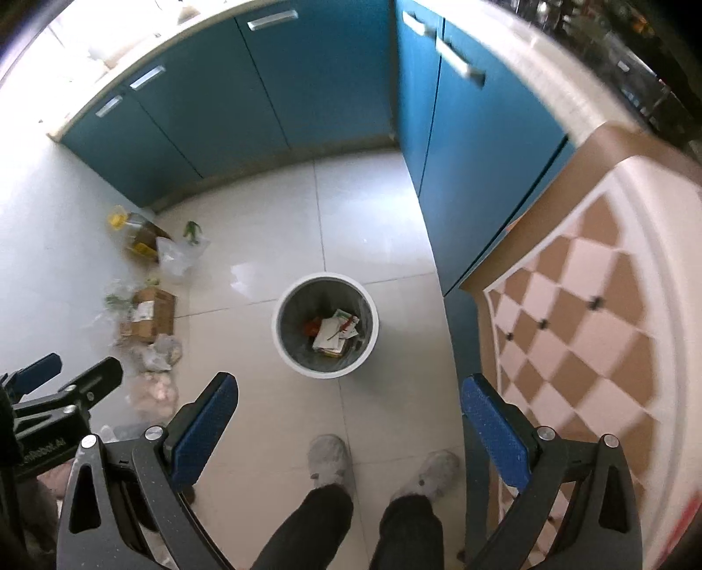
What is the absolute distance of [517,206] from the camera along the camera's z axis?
0.899 feet

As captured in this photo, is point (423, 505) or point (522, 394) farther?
point (423, 505)

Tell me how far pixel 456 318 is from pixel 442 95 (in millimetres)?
527

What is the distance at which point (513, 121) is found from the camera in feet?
0.711

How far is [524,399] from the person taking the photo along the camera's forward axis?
0.263 m

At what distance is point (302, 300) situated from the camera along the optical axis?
68.3 centimetres

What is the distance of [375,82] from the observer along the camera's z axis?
66.2cm

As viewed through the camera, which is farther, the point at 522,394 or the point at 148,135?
the point at 148,135

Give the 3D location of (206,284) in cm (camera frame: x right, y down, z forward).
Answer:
(-56.1, -4.7, 96.1)

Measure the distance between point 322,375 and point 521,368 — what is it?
41.6 centimetres

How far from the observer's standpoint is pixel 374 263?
89.1 cm

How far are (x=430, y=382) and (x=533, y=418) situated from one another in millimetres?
546

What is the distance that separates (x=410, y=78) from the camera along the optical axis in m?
0.522

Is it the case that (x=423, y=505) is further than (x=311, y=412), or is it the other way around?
(x=311, y=412)

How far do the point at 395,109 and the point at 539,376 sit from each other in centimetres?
94.7

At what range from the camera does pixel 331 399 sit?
0.799 meters

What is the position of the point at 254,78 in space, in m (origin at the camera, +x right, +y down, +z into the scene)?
(-0.284, -0.660, 0.577)
